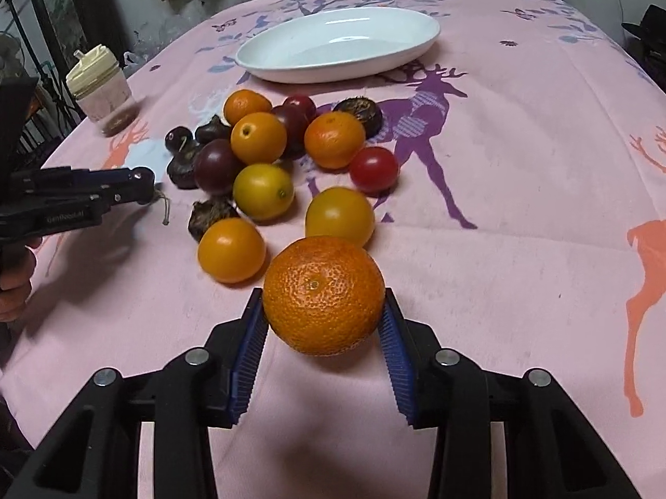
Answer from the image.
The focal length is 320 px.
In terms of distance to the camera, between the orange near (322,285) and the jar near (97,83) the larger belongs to the jar.
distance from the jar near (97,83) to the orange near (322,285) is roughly 420mm
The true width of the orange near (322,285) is 43mm.
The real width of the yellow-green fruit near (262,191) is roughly 38mm.
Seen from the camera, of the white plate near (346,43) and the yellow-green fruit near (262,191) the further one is the white plate.
